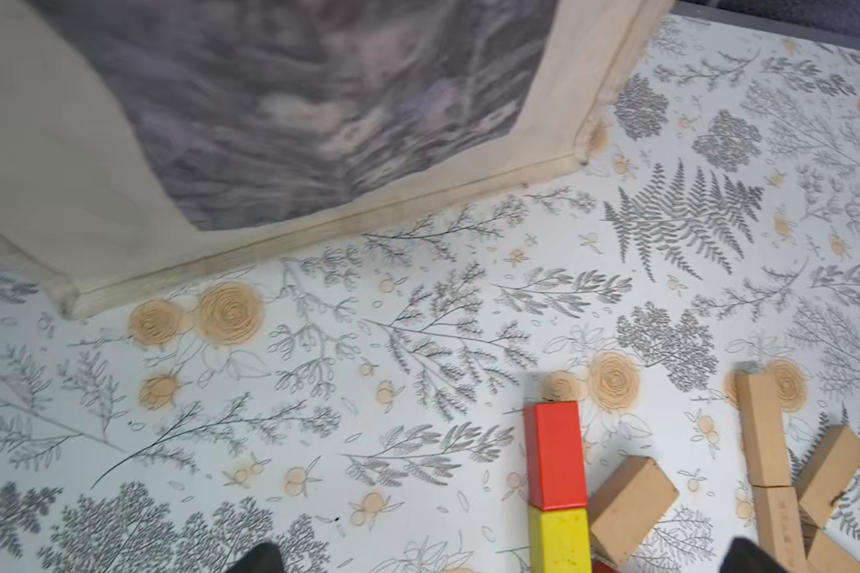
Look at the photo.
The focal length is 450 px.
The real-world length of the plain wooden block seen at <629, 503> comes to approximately 6.3 centimeters.
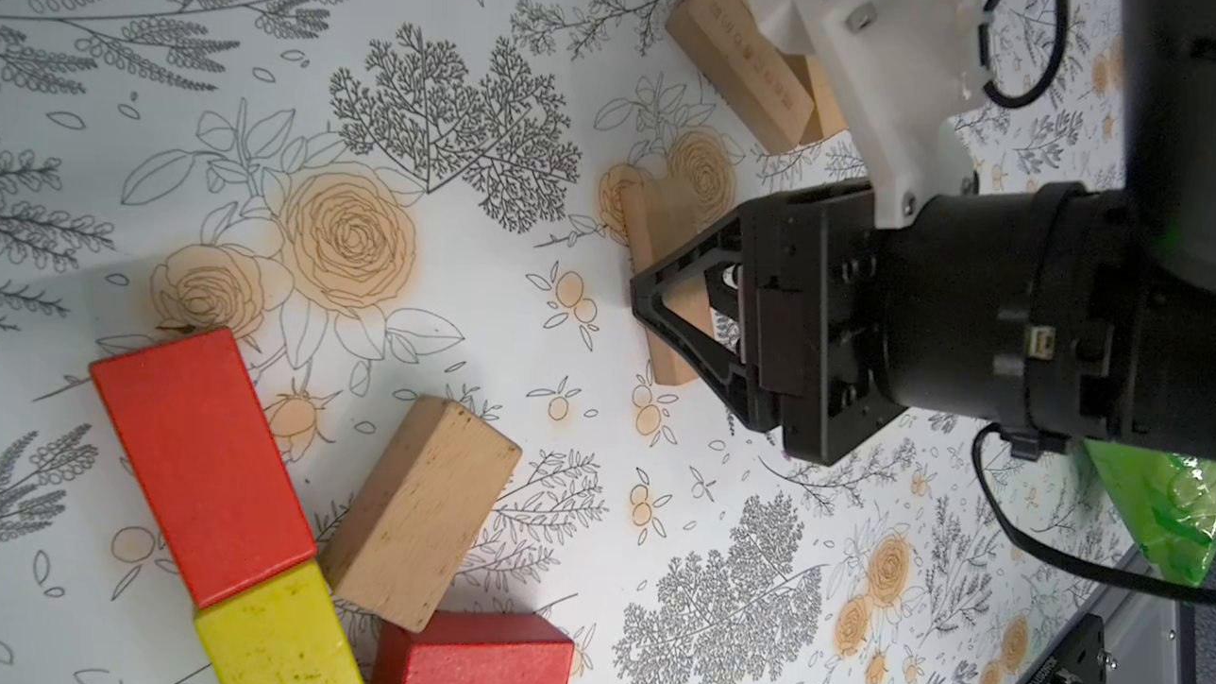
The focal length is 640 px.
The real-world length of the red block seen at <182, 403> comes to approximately 5.9 centimeters.
